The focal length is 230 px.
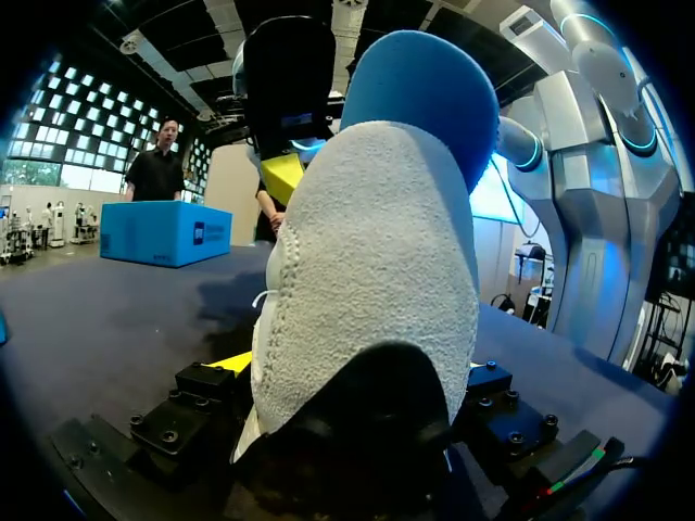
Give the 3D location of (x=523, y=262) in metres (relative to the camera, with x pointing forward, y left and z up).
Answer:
(2.264, -2.252, 0.046)

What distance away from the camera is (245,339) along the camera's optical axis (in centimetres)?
18.3

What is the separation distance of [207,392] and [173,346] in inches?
4.95

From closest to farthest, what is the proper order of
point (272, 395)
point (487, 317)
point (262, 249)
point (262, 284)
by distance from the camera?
point (272, 395)
point (487, 317)
point (262, 284)
point (262, 249)

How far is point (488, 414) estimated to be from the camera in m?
0.047

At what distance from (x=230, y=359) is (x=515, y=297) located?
10.283ft

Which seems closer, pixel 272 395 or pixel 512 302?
pixel 272 395

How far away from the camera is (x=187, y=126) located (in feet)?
13.776

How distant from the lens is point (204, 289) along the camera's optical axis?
0.298 metres

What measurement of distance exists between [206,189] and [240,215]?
2.066 feet

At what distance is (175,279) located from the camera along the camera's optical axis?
1.026 feet

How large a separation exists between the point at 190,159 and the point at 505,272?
22.748ft

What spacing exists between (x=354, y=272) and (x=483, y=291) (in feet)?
9.643

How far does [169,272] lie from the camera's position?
1.123 ft

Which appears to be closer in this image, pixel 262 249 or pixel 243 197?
pixel 262 249

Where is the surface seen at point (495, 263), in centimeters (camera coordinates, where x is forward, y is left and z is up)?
(239.0, -184.0, 3.1)

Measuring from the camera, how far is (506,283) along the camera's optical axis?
96.30 inches

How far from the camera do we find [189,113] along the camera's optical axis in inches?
161.01

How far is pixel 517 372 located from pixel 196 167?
20.866 feet

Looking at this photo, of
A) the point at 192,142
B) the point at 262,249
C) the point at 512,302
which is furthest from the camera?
the point at 192,142

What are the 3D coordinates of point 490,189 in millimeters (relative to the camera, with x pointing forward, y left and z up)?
(1667, -1283, 678)

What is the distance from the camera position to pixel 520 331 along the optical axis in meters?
0.251
